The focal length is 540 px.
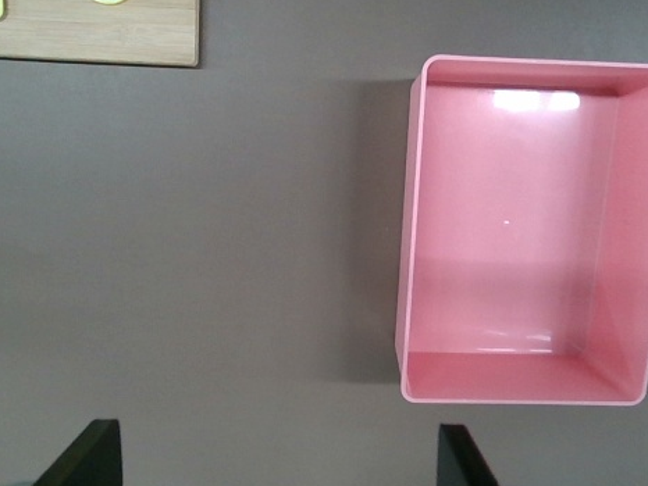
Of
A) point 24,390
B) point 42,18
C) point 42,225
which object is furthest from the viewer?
point 24,390

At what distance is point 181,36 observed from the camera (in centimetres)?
52.9

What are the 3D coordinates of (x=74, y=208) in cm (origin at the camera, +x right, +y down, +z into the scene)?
(-26.6, -3.7, 56.9)

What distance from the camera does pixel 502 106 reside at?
55.7 cm

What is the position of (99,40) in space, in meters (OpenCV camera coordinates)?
(-0.224, -0.202, 0.530)

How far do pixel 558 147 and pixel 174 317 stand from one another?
1.487ft

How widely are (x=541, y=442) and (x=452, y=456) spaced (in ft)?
1.917

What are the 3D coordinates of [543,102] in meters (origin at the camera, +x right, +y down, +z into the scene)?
(0.228, -0.147, 0.558)

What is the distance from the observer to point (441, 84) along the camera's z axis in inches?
21.65

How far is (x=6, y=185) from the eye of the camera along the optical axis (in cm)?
56.2

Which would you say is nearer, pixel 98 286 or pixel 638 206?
pixel 638 206

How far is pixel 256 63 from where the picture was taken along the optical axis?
1.786ft

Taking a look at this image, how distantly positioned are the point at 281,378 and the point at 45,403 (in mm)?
274

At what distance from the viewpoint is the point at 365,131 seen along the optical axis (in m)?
0.560

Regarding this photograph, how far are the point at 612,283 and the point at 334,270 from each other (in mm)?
297

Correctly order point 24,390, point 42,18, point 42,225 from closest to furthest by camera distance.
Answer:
point 42,18
point 42,225
point 24,390

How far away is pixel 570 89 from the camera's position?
55.5 centimetres

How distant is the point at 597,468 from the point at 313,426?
0.345 m

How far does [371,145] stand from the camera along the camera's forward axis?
1.848ft

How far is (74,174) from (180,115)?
0.129m

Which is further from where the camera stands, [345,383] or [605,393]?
[345,383]

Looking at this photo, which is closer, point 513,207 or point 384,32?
point 384,32

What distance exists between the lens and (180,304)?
1.947 ft
